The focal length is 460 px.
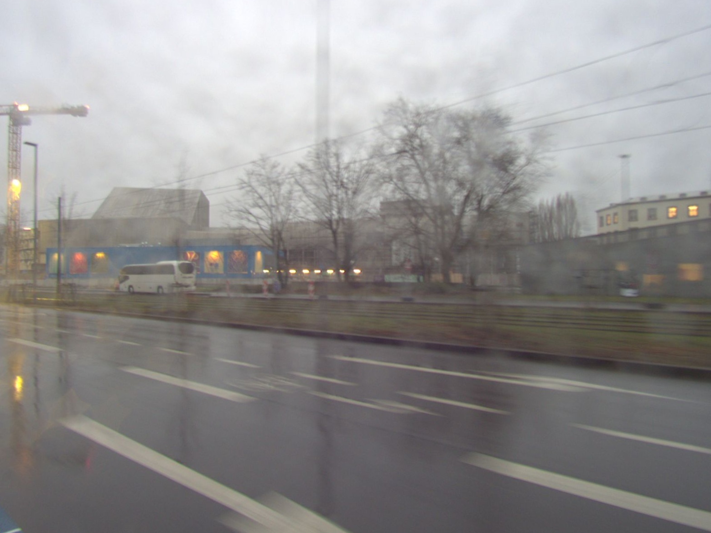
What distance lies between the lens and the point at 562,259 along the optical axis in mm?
39152

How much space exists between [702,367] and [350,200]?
4063cm

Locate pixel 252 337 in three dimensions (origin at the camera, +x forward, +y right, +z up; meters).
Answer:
(10.97, -2.51, -1.67)

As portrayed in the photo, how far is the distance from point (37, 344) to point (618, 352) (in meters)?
11.7

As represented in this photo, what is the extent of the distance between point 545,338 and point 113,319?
14.0 m

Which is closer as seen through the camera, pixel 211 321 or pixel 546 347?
pixel 546 347

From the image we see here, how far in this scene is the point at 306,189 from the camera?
45520 millimetres

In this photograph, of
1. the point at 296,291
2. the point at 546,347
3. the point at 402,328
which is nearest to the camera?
the point at 546,347

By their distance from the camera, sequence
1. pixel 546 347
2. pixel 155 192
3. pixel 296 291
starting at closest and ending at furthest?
pixel 546 347
pixel 155 192
pixel 296 291

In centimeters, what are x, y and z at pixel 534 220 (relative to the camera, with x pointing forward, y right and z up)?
(5502, 2111, 530)

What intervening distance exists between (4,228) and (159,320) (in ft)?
62.7

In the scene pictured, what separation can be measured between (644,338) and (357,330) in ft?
20.0

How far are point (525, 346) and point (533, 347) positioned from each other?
0.21m

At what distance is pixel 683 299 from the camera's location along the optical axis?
97.3 feet

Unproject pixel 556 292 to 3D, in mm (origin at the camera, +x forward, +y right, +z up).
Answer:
(39436, 16944, -2183)

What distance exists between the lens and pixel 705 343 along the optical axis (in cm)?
901

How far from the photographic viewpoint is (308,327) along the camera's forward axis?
38.4ft

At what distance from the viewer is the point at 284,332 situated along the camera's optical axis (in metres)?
11.2

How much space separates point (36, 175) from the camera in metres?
24.5

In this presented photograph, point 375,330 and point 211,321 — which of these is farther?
point 211,321

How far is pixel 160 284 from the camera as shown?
49.3 meters

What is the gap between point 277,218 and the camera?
166 ft
